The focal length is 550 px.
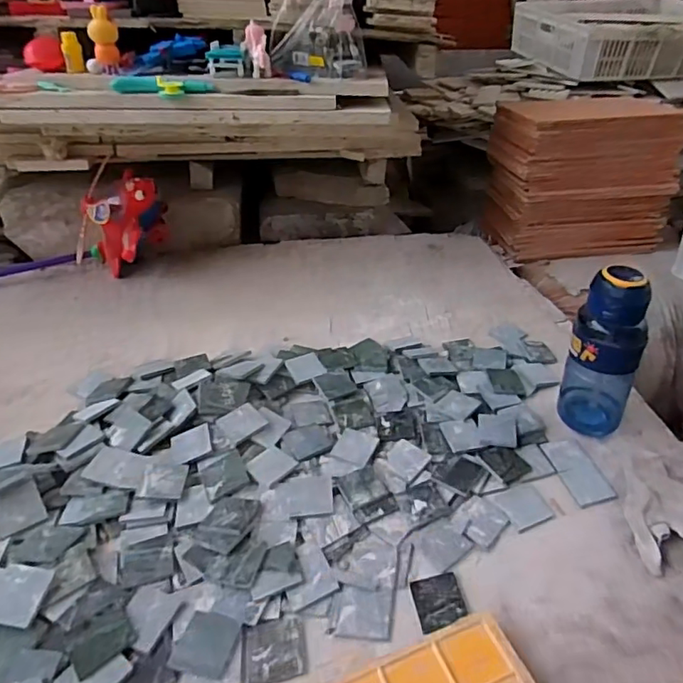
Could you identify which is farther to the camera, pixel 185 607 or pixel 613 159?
pixel 613 159

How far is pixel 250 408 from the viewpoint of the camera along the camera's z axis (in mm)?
772

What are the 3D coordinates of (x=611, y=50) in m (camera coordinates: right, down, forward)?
(0.704, -0.761, 1.292)

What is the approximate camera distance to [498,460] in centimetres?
67.9

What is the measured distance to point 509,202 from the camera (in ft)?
3.84

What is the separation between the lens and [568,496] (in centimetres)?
64.3

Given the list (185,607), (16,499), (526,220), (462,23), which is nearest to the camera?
(185,607)

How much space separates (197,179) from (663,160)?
98.9 centimetres

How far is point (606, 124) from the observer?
3.245 ft

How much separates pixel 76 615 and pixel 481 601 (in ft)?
1.29

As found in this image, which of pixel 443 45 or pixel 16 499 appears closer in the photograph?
pixel 16 499

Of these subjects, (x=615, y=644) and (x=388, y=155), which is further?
(x=388, y=155)

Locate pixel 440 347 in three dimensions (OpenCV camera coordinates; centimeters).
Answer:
(16.5, 0.8, 89.4)

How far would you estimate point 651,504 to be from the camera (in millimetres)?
596

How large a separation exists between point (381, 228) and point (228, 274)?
387mm

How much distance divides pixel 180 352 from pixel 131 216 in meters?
0.29

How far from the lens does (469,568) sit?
1.925ft

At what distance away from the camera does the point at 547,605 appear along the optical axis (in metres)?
0.55

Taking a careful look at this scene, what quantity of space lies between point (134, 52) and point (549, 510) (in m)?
1.00

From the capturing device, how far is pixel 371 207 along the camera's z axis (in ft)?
4.14

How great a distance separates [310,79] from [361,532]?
0.68m

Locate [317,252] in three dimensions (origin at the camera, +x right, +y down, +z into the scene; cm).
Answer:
(-5.1, -20.0, 120.3)

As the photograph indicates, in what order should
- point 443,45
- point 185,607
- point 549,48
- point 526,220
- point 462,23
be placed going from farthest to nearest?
point 462,23 → point 549,48 → point 526,220 → point 443,45 → point 185,607
